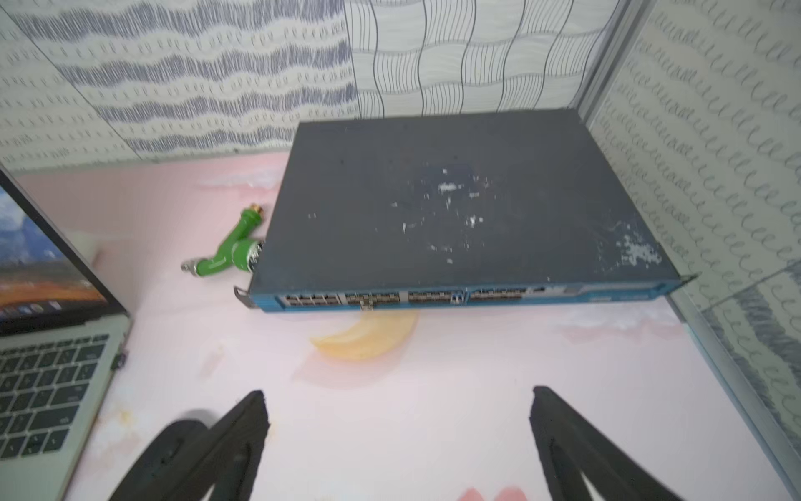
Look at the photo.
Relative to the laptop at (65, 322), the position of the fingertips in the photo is lower.
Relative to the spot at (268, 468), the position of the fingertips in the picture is higher.
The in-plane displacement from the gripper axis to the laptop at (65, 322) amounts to 0.375 m to the left and 0.126 m down.
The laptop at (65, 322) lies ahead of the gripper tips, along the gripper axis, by 0.179 m.
